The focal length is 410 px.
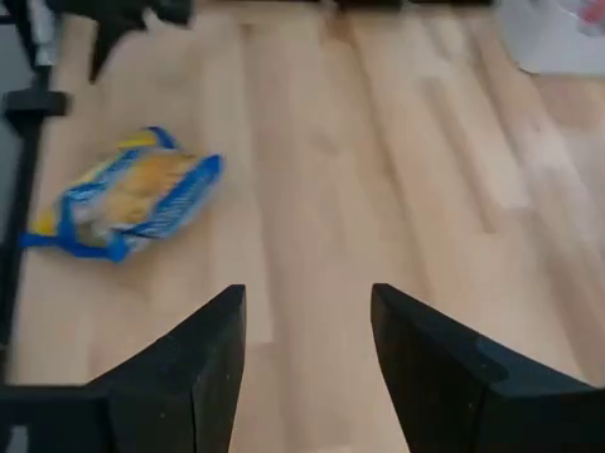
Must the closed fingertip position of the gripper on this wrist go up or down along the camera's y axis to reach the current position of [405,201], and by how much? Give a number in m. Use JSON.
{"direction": "up", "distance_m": 0.042}

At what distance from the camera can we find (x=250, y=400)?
0.285 m

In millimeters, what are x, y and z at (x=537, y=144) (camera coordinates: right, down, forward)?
(248, -87, 449)

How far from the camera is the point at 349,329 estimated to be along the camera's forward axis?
32.1 cm

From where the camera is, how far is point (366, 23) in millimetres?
492

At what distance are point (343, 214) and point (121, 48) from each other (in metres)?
0.287

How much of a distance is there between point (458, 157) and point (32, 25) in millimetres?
437

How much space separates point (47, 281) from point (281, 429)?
204mm

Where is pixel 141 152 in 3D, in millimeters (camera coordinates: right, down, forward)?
(-137, -62, 340)

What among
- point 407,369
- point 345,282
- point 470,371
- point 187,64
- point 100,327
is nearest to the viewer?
point 470,371

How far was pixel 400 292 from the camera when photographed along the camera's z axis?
102mm

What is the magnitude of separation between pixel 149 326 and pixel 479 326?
26.1 cm

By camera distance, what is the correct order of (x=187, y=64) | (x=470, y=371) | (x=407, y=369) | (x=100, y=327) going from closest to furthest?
(x=470, y=371) < (x=407, y=369) < (x=100, y=327) < (x=187, y=64)

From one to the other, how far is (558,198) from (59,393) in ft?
1.558

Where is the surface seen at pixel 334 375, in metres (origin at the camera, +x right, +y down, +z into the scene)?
(0.023, 0.110, 0.303)

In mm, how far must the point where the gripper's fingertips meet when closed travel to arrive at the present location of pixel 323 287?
226

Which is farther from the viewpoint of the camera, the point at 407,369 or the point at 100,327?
the point at 100,327

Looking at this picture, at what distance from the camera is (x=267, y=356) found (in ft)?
0.987

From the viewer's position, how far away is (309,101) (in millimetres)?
422

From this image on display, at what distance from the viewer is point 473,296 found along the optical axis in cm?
35.4

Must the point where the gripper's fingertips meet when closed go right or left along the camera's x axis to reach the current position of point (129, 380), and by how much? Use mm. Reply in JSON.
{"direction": "left", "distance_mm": 28}

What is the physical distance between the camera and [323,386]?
0.299 metres

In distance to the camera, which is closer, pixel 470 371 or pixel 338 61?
pixel 470 371

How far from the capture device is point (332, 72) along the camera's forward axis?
446 mm

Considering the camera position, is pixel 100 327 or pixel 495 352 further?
pixel 100 327

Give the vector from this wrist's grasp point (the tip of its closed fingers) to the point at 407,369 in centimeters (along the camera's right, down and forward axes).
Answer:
(1.8, 1.0, -2.4)

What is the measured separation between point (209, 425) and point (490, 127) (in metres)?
0.459
